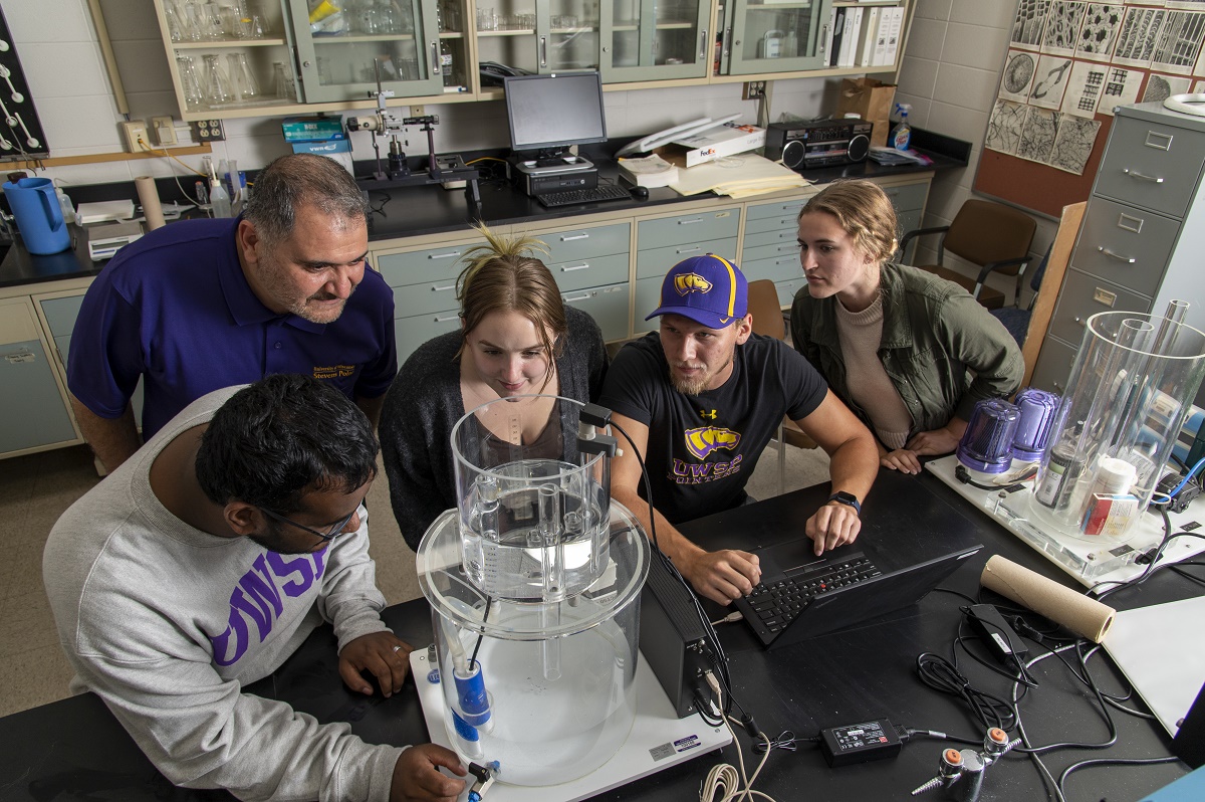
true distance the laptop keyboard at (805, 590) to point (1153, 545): 0.7 m
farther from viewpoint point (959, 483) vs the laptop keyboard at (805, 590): Point (959, 483)
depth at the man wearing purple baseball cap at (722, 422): 2.0 m
